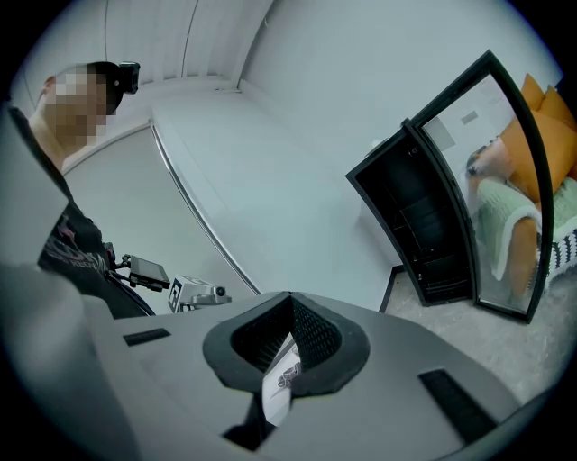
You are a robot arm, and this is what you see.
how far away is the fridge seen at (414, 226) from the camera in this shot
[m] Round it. approximately 0.72 metres
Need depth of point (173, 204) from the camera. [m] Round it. approximately 0.77 metres
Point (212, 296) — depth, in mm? approximately 198 millimetres
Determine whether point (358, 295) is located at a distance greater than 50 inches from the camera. no
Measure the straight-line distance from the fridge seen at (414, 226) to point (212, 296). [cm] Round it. approximately 111 centimetres
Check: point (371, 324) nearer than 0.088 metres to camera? yes
